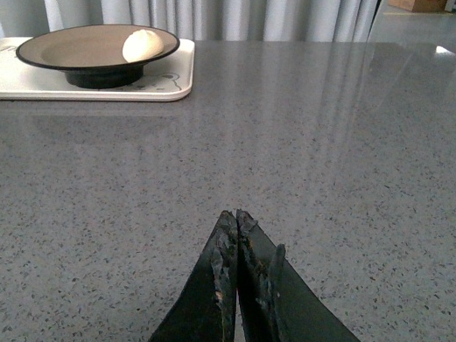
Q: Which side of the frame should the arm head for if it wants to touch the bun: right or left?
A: left
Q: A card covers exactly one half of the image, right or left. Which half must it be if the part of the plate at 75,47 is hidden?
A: left
